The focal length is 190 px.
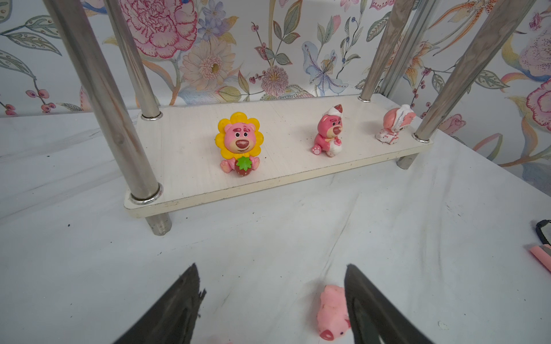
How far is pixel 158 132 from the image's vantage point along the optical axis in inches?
11.23

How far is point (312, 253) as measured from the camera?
10.00 inches

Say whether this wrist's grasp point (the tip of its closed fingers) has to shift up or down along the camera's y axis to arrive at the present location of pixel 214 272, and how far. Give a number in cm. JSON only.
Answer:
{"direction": "down", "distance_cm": 6.3}

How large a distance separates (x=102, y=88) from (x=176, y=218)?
0.582ft

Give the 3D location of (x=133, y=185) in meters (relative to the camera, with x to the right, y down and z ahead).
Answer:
(-0.136, 0.017, 0.189)

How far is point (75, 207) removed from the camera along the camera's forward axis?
257 mm

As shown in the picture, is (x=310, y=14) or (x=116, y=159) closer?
(x=116, y=159)

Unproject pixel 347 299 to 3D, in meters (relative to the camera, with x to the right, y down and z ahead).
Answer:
(0.035, 0.059, 0.091)

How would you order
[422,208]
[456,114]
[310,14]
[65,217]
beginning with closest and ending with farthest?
[65,217]
[422,208]
[310,14]
[456,114]

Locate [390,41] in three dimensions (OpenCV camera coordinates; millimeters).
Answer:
(242, -239, 395)

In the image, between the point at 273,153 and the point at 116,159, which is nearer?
the point at 116,159

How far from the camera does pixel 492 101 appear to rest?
1.681ft

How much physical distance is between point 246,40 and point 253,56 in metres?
0.040

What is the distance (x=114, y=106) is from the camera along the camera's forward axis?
143mm

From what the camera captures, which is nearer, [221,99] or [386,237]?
[386,237]

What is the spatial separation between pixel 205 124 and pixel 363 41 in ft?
1.960

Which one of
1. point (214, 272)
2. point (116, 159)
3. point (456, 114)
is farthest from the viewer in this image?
point (456, 114)

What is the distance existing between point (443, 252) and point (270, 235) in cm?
25.2

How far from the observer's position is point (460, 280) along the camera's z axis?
253 mm

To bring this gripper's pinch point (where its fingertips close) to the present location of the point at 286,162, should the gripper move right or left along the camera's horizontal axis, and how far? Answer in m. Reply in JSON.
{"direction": "right", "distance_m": 0.021}

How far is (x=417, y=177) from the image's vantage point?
0.393 meters

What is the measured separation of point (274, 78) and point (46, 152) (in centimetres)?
51.8

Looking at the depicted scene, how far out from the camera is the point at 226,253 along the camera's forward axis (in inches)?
9.46

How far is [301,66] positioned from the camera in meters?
0.602

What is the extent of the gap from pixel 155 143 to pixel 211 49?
1.044 feet

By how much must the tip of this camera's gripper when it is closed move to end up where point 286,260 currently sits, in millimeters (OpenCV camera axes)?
(19, 60, 150)

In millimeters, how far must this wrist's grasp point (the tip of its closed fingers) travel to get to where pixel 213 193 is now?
148
